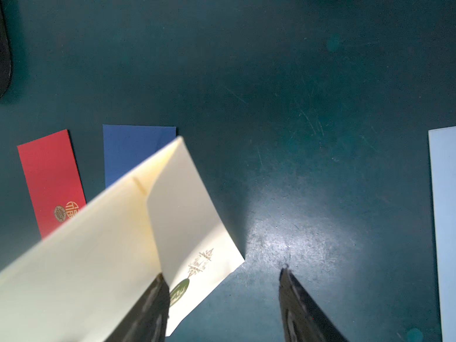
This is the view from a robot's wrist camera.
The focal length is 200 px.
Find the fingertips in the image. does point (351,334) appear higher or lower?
In the image, point (351,334) appears lower than the fingertips.
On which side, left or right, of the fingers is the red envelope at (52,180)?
Going by the photo, left.
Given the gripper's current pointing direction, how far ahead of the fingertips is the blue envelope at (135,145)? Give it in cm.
18.2 centimeters.
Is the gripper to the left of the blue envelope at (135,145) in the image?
no
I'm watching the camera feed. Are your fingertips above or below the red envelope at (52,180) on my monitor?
In the 2D image, the fingertips are below the red envelope at (52,180).
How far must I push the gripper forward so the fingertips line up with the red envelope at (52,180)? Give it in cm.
Around 20.4 centimeters forward.
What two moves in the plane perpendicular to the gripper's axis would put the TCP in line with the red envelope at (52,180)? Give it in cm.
Go 26.5 centimeters left and 5.9 centimeters down.
